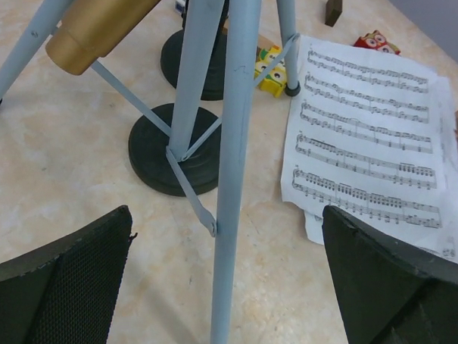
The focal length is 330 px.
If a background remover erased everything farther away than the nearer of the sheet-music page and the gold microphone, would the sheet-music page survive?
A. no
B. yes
A
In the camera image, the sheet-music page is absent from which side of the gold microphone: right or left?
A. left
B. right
A
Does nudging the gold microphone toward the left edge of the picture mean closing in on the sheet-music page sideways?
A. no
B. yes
A
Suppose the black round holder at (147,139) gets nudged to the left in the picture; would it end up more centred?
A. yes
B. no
B
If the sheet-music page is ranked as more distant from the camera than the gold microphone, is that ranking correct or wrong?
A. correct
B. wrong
A
